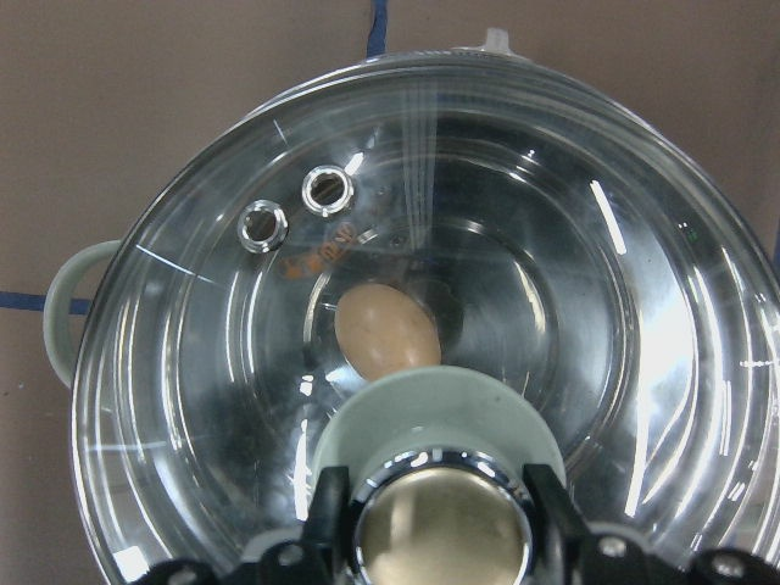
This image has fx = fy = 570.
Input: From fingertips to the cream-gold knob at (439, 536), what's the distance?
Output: 3.4 centimeters
